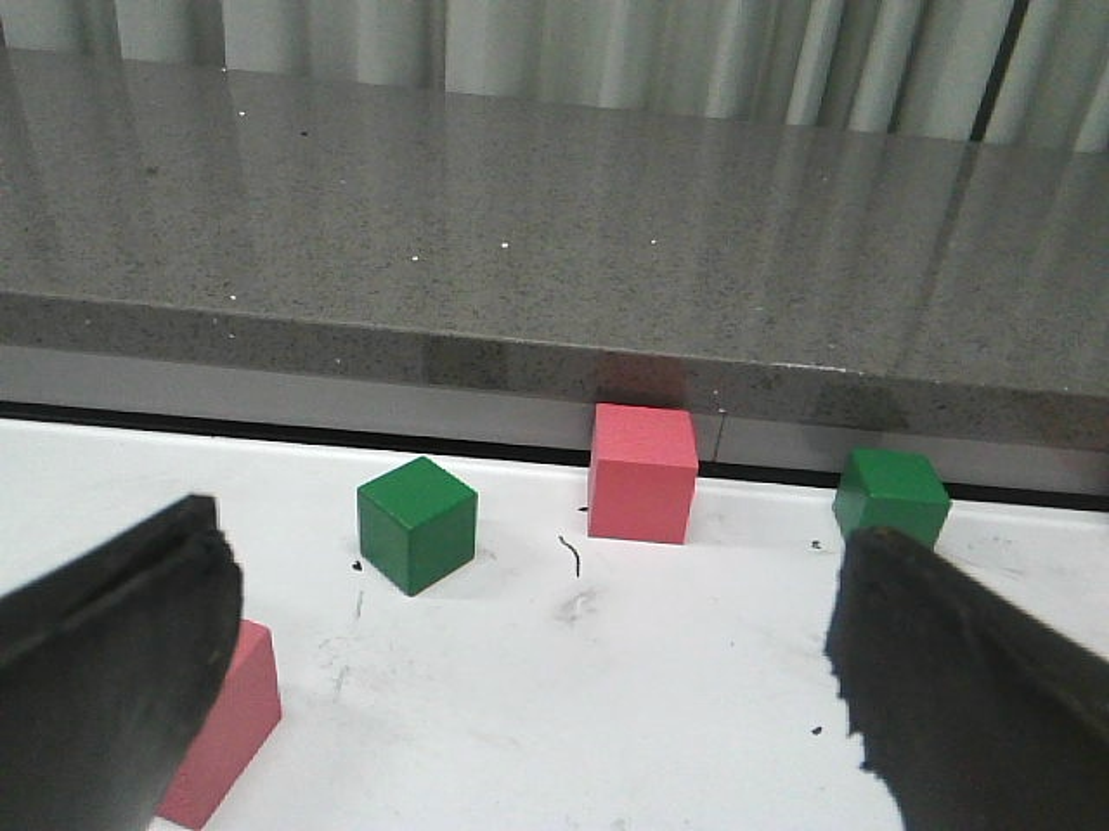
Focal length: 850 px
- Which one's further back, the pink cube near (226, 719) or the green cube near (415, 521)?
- The green cube
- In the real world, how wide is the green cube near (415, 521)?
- 73 millimetres
